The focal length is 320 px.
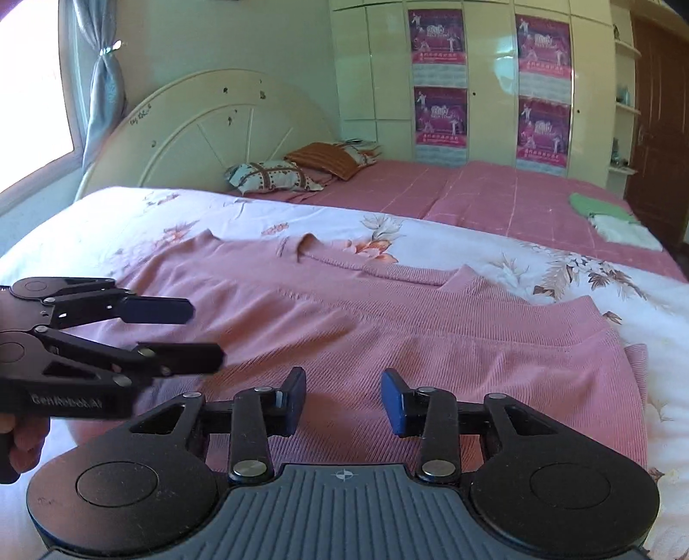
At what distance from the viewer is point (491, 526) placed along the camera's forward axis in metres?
0.040

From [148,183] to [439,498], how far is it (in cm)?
136.5

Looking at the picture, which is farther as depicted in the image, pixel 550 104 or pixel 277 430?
pixel 550 104

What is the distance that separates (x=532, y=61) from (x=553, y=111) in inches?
14.51

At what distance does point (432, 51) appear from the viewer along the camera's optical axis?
5.473 ft

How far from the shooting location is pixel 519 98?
1.607 metres

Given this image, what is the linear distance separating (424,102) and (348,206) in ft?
4.395

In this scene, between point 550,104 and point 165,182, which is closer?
point 165,182

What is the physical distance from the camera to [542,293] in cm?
24.5

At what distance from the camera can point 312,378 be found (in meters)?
0.185

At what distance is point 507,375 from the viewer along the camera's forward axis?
0.174 meters

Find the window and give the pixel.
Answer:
(30, 99)

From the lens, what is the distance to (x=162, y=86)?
0.982 m

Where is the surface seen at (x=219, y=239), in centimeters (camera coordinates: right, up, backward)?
(-15.6, 7.4, -37.5)

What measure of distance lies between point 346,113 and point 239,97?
1.137 metres

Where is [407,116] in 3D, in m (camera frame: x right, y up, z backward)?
(0.453, 1.320, -2.048)

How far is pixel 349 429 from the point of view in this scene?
0.508ft

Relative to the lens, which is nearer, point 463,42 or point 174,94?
point 174,94
